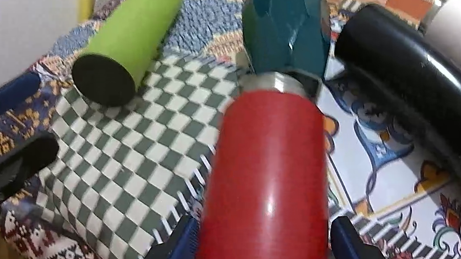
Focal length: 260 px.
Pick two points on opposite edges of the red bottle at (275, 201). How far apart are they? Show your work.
Actual span ≈ 5.5 cm
Opposite edges: (205, 196), (326, 205)
Span in the image = √((326 − 205)² + (205 − 196)²) = 121 px
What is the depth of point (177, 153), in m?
0.18
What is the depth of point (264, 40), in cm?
15.6
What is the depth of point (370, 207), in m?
0.15
